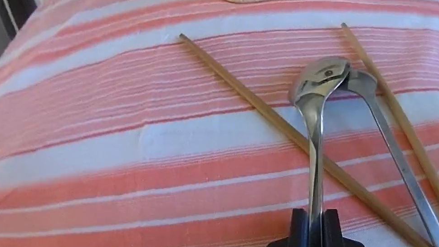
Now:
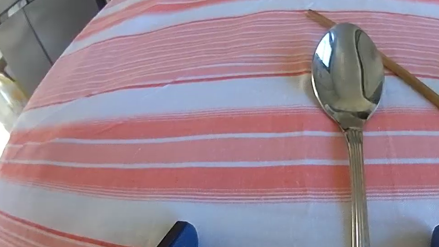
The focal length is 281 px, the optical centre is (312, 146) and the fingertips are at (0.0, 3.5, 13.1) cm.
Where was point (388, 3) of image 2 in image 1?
[247, 21]
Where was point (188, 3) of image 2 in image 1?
[64, 50]
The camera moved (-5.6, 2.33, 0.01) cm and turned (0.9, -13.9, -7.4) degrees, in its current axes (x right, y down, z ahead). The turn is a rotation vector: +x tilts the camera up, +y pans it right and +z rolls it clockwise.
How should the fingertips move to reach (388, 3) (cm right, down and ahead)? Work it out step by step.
In image 1: (247, 21)
Lens distortion: too large to triangulate
Estimated depth ~ 22.4 cm
Right of the camera ~ 6.9 cm
Down from the camera ~ -12.9 cm
Offset = (right, down, depth) - fingertips = (6.9, -12.9, 22.4) - (0.0, 3.5, 13.1) = (6.9, -16.4, 9.3) cm
Is that point where the fingertips would close? no
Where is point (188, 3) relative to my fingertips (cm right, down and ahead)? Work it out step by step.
In image 1: (64, 50)
Lens distortion: too large to triangulate
Estimated depth ~ 23.5 cm
Right of the camera ~ -12.4 cm
Down from the camera ~ -14.3 cm
Offset = (right, down, depth) - fingertips = (-12.4, -14.3, 23.5) - (0.0, 3.5, 13.1) = (-12.4, -17.8, 10.4) cm
Is that point where the fingertips would close? no
